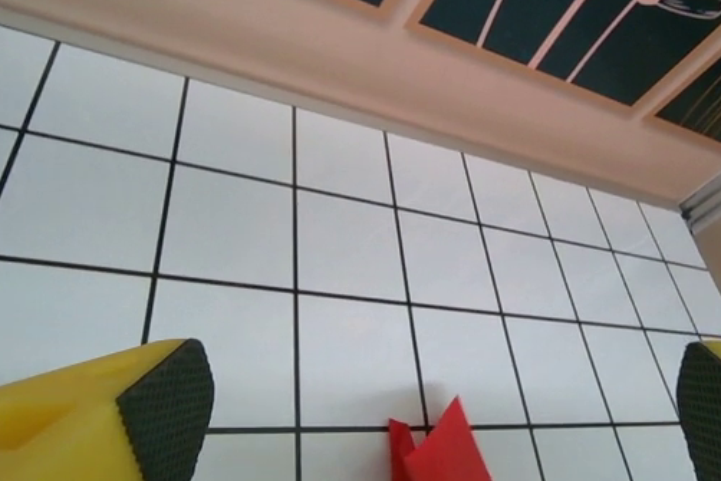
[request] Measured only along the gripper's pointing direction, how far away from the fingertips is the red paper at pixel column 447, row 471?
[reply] around 18.9 centimeters
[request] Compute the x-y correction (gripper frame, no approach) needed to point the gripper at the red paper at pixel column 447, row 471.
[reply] right: 0.5 centimeters and down: 30.0 centimeters
